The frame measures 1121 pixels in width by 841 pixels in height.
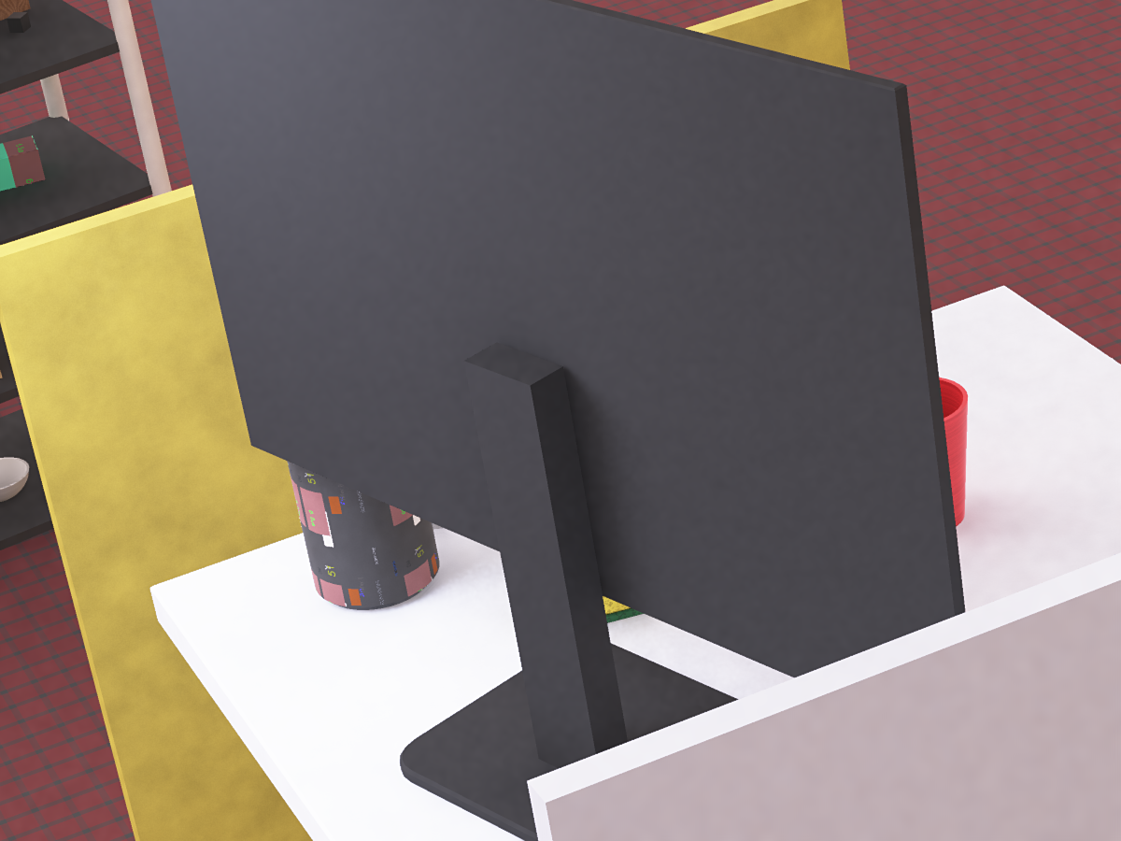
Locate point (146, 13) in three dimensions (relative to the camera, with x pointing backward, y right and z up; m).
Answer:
(-5.240, -0.647, 0.635)

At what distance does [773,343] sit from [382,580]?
547 millimetres

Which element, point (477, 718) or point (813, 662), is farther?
point (477, 718)

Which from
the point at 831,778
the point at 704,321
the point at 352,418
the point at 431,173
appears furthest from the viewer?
the point at 352,418

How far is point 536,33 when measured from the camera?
1.734 meters

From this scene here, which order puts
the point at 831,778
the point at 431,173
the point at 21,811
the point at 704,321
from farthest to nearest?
1. the point at 21,811
2. the point at 431,173
3. the point at 704,321
4. the point at 831,778

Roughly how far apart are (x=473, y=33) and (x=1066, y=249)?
2364 millimetres

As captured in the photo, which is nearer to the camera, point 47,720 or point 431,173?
point 431,173

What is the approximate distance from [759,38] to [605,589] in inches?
30.63

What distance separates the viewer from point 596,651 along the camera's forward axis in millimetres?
1924

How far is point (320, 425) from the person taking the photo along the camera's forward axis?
2.069 meters

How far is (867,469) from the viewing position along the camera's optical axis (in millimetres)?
1689

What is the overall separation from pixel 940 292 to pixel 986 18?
0.833 meters

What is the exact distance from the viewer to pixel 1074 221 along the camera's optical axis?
13.482 ft

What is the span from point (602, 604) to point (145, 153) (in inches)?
75.00

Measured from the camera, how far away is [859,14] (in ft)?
15.725

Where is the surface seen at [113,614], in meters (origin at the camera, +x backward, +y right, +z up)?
(-2.539, -0.338, -0.147)

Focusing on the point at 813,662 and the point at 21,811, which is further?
the point at 21,811

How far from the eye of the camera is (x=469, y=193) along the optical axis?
6.044ft

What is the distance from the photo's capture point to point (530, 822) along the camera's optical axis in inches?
76.41

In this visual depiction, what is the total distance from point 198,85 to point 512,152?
11.26 inches

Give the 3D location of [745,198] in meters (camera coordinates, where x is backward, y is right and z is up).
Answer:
(-1.667, 0.092, 0.110)

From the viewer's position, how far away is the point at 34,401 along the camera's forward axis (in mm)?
2443
